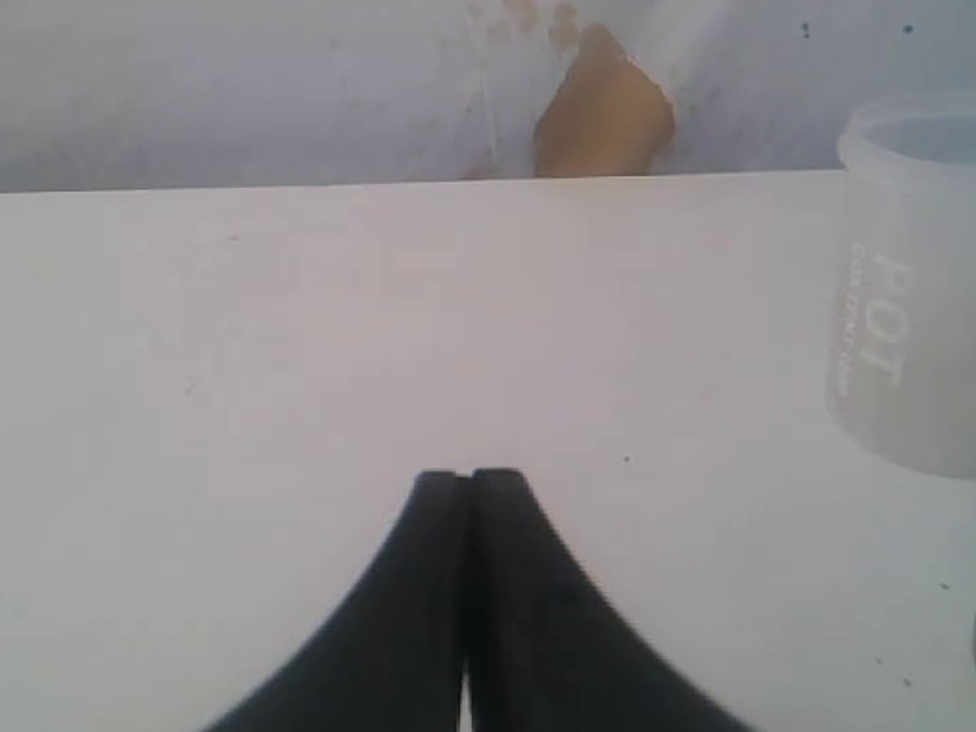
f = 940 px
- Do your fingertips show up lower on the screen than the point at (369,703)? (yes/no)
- no
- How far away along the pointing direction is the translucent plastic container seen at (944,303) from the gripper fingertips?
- roughly 243 millimeters
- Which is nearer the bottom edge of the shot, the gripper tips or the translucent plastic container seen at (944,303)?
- the gripper tips
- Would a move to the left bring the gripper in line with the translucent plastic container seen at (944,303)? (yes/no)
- no
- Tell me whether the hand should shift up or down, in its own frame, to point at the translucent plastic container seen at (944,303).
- down
